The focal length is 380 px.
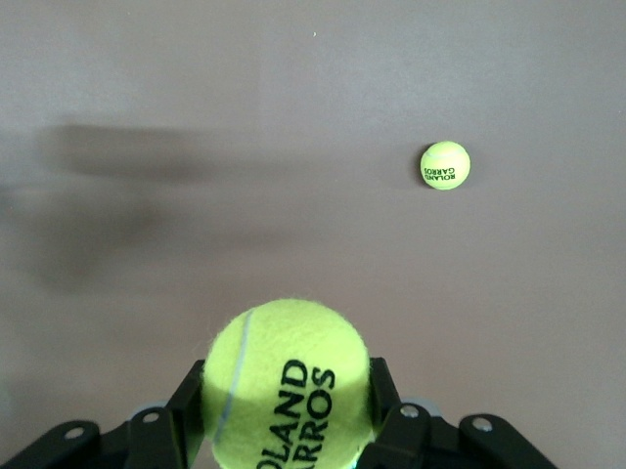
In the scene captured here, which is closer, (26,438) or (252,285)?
(252,285)

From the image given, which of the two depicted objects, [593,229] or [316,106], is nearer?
[316,106]

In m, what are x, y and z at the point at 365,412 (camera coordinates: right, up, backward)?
(0.018, -0.063, -0.134)

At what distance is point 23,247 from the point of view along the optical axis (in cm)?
63.9

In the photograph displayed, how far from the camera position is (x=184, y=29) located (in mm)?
534

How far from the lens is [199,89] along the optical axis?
55.8cm

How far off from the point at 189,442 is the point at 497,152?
1.906 feet

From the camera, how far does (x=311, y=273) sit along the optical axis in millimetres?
636

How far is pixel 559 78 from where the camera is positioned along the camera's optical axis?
536 millimetres

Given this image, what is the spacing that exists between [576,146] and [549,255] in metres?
0.175

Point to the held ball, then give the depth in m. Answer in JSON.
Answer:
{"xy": [288, 384], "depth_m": 0.125}

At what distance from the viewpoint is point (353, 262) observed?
24.72 inches

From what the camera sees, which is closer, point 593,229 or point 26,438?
point 593,229

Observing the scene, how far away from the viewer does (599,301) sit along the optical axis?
0.633 meters

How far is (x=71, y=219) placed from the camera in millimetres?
622

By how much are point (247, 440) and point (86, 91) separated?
2.016 ft

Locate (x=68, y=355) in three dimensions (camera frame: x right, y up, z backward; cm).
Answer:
(-45.9, -22.2, -69.8)

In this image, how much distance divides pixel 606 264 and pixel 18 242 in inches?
38.72
